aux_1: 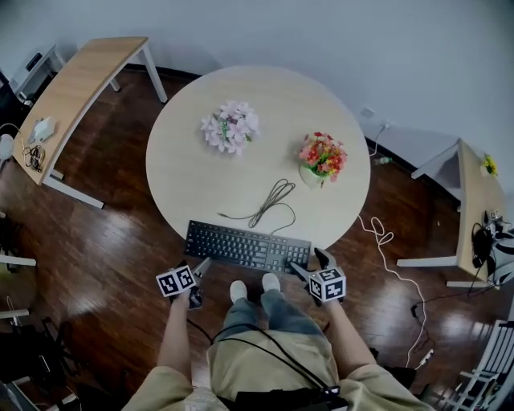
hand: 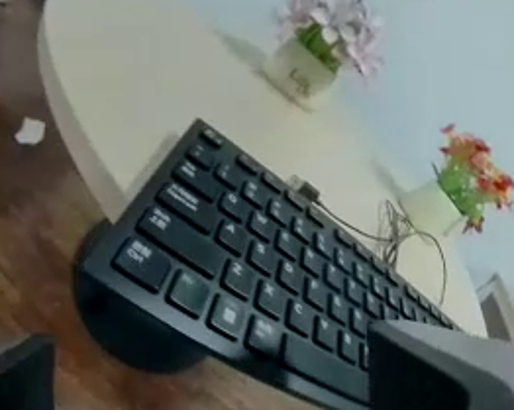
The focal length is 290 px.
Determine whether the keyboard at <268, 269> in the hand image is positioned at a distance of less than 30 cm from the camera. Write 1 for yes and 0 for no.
1
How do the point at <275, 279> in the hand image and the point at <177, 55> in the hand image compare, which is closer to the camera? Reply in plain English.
That's the point at <275, 279> in the hand image.
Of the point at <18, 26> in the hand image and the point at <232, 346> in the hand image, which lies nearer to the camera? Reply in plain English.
the point at <232, 346> in the hand image
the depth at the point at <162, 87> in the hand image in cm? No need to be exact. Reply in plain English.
23 cm.
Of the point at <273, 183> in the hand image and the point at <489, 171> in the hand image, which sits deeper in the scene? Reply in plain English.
The point at <489, 171> in the hand image is the farther one.
